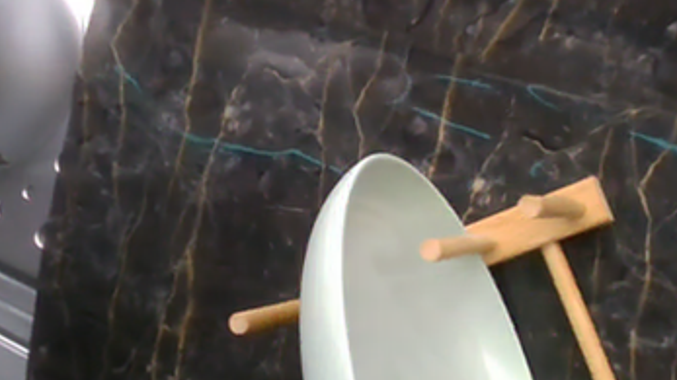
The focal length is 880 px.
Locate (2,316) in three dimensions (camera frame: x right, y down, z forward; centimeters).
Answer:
(-20.7, 7.9, 55.2)

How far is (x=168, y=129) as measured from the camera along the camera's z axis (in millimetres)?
500

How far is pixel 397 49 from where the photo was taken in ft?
1.465

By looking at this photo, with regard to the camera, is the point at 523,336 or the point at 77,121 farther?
the point at 77,121

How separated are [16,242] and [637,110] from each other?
1.205ft

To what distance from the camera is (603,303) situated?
15.92 inches

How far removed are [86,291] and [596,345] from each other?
292 mm

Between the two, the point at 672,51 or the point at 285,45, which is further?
the point at 285,45

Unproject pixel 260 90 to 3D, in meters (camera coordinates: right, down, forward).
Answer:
(-0.042, -0.054, 0.479)

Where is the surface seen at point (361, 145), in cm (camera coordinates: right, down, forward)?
(1.2, -2.3, 45.4)

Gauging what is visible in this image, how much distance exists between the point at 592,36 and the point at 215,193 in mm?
215

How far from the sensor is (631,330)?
0.399 metres

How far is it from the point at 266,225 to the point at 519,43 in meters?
0.164

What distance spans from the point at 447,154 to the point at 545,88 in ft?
0.187

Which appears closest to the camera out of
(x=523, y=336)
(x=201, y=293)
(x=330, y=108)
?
(x=523, y=336)

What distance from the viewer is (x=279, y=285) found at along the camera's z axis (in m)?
0.473

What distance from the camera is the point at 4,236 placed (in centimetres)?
54.7

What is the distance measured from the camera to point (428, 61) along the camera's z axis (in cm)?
44.0

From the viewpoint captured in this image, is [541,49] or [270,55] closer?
[541,49]

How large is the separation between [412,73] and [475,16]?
0.135ft

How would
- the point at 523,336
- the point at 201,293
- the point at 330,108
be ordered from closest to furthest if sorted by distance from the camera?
the point at 523,336
the point at 330,108
the point at 201,293

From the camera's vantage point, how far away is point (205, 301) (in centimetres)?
49.1

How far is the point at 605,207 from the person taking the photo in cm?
39.6
